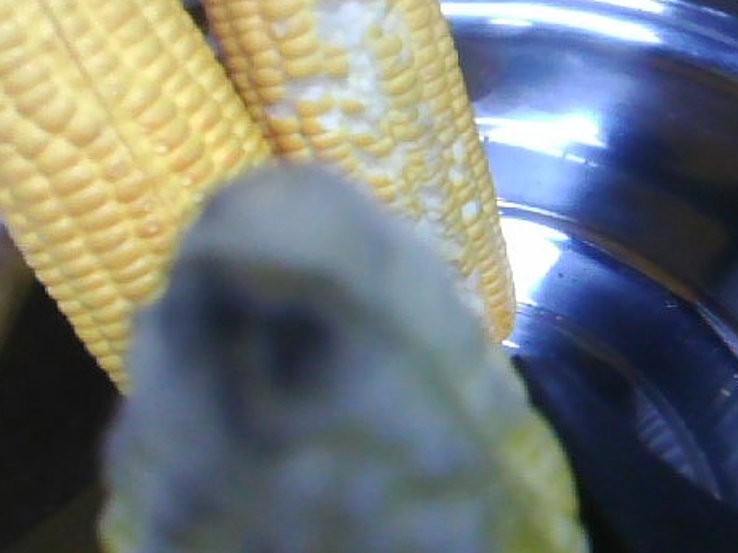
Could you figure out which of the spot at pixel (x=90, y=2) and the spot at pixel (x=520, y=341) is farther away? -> spot at pixel (x=520, y=341)
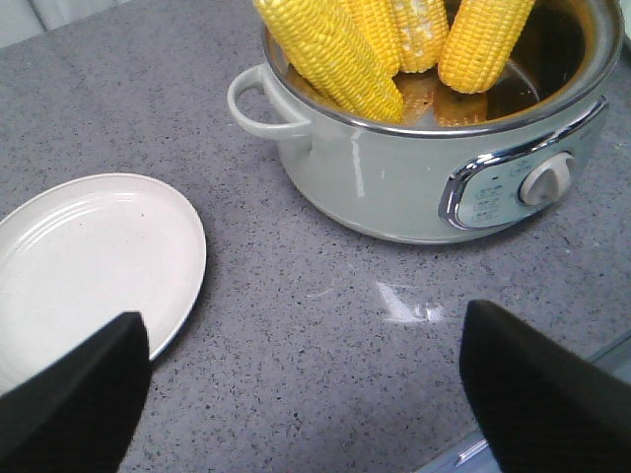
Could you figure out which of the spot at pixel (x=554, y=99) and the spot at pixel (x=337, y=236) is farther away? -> spot at pixel (x=337, y=236)
